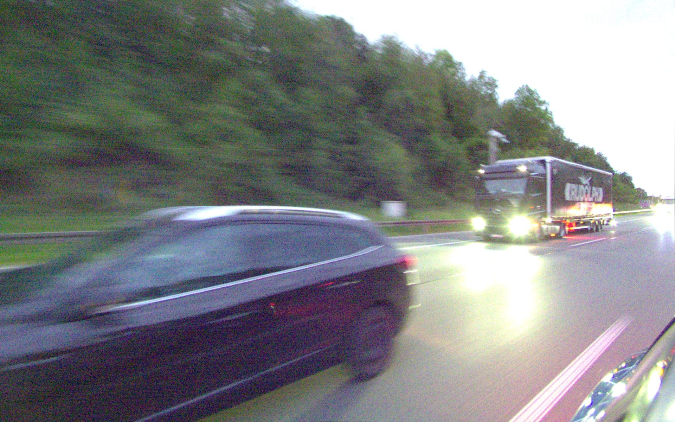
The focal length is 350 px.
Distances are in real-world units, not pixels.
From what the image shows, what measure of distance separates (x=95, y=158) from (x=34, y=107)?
3.79m

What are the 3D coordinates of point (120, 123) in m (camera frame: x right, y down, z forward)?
(-12.27, -4.62, 20.12)

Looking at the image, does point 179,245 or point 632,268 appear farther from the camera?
point 632,268

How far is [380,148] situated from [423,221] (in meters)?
11.0

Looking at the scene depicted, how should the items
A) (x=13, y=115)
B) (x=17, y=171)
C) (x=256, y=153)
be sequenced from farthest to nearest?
(x=256, y=153), (x=13, y=115), (x=17, y=171)

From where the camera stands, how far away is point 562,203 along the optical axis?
17.8 metres

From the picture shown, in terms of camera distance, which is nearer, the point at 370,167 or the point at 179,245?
the point at 179,245

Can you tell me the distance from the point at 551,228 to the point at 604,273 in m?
9.69

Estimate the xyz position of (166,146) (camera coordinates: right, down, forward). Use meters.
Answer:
(-9.93, -3.49, 20.85)

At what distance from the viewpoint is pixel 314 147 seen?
29.1 metres

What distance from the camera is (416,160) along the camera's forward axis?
38.8 metres

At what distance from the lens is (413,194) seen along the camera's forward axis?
118 feet

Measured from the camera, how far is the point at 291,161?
28376 mm

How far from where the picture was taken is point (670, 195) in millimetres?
66068

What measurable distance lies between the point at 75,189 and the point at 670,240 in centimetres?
2800

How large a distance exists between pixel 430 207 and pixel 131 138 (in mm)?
24195

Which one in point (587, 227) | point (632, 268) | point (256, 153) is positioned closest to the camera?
point (632, 268)

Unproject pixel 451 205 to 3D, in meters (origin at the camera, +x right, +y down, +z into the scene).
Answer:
(12.81, -0.13, 37.66)

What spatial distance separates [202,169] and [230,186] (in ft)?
6.40

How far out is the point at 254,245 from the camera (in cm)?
395

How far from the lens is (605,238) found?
56.8 feet

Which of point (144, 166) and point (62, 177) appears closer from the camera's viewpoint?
point (62, 177)

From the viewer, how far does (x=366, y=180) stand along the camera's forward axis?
32.9 m
